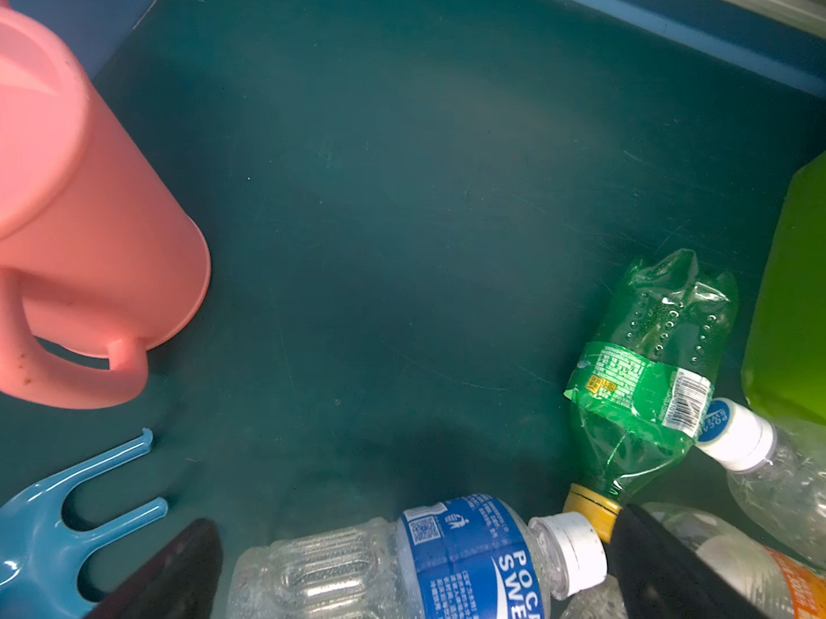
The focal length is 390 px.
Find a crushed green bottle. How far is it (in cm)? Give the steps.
Location: (638, 392)
Edges: (592, 490), (701, 267)
Apparent size = √((701 - 592)² + (490 - 267)²) = 248 px
True size ≈ 13.1 cm
Depth = focal length · true size / apparent size = 390 · 13.1 / 248 = 20.6 cm
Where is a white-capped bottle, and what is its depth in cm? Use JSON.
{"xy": [457, 562], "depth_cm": 15.5}
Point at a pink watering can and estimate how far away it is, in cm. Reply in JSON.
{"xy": [23, 217], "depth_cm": 11.8}
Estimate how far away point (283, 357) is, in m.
0.23
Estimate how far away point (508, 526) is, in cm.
16.6
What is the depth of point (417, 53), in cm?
30.6
